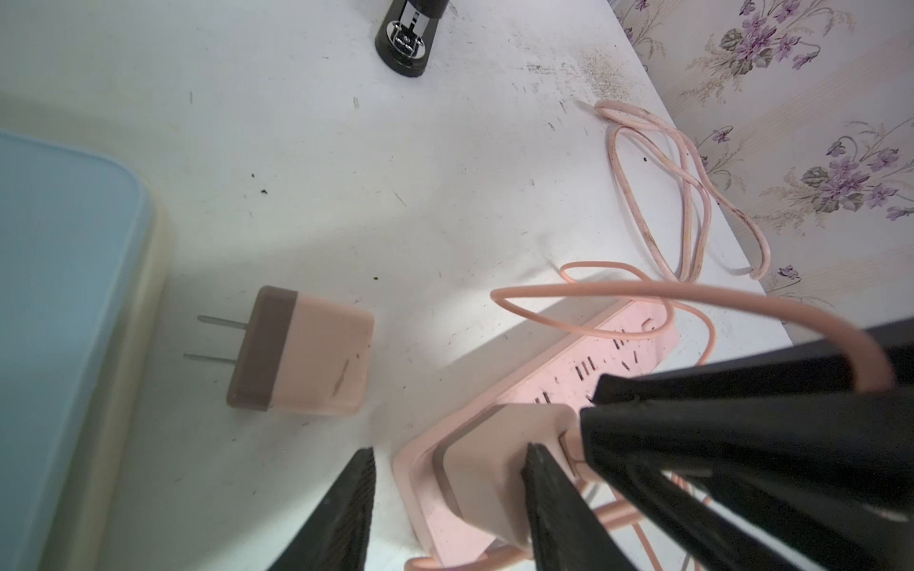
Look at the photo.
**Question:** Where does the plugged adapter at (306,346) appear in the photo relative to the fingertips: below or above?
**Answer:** above

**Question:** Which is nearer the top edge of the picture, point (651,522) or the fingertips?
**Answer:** the fingertips

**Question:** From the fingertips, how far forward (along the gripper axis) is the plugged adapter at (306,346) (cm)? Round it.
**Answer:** 3

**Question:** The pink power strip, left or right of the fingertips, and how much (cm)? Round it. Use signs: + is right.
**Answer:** 6

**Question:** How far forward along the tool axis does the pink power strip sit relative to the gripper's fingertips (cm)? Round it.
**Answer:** 7

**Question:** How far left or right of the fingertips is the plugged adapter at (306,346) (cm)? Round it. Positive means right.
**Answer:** -5

